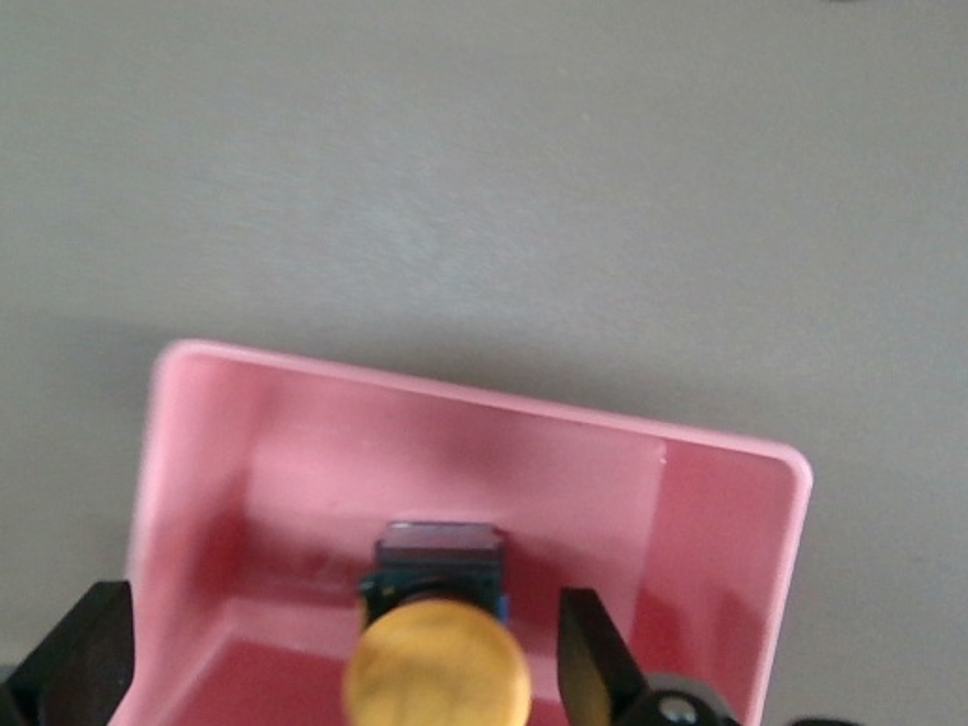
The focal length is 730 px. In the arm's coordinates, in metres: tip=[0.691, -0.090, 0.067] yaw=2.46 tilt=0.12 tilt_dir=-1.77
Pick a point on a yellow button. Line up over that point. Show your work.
Yellow button: at (437, 691)
Where the gripper would land: (370, 546)
Error right in the image ≈ 0.019 m
Error up in the image ≈ -0.012 m
Image right, in the arm's axes = (cos(yaw), sin(yaw)) = (cos(2.46), sin(2.46)) = (-0.777, 0.630)
Image up, in the arm's axes = (-sin(yaw), cos(yaw)) = (-0.630, -0.777)
Move = error right * image right + error up * image up = 0.019 * (-0.777, 0.630) + (-0.012) * (-0.630, -0.777) = (-0.007, 0.021) m
New position = tip + move = (0.691, -0.090) + (-0.007, 0.021) = (0.684, -0.069) m
Length of the move = sqrt((-0.007)^2 + 0.021^2) = 0.022 m
Lined up to begin with (within 0.02 m)? 0.022 >= 0.02, so no
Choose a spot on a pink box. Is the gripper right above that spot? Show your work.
Pink box: at (712, 506)
Where the gripper would land: (370, 546)
Error right in the image ≈ 0.093 m
Error up in the image ≈ 0.014 m
Image right, in the arm's axes = (cos(yaw), sin(yaw)) = (cos(2.46), sin(2.46)) = (-0.777, 0.630)
Image up, in the arm's axes = (-sin(yaw), cos(yaw)) = (-0.630, -0.777)
Move = error right * image right + error up * image up = 0.093 * (-0.777, 0.630) + 0.014 * (-0.630, -0.777) = (-0.081, 0.048) m
New position = tip + move = (0.691, -0.090) + (-0.081, 0.048) = (0.610, -0.042) m
Length of the move = sqrt((-0.081)^2 + 0.048^2) = 0.094 m
Lined up (within 0.02 m)? 0.094 >= 0.02, so no
